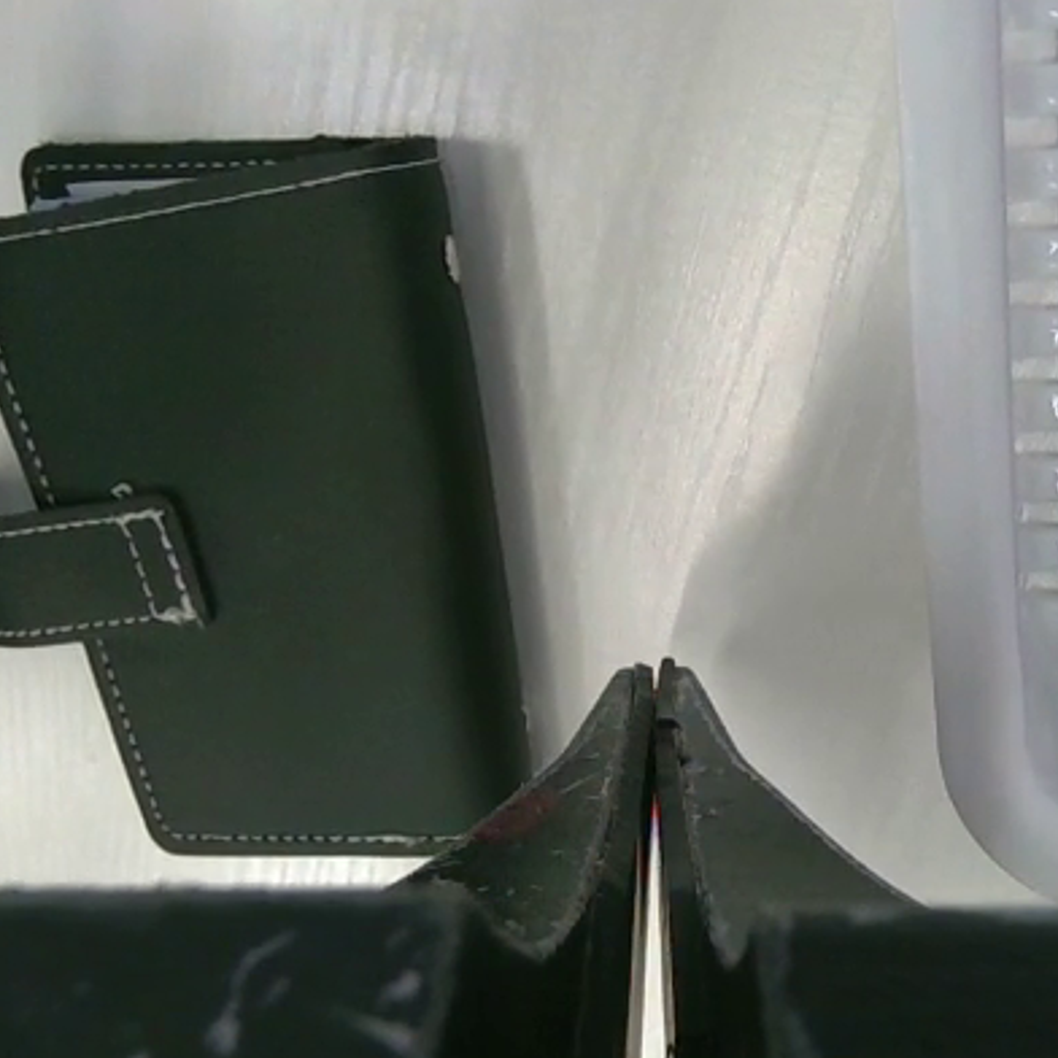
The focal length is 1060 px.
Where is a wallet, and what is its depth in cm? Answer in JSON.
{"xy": [217, 327], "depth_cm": 14.7}
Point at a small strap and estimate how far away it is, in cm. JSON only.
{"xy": [74, 570], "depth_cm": 16.4}
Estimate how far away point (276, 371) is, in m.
0.15
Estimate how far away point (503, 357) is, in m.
0.16
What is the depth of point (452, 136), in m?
0.15
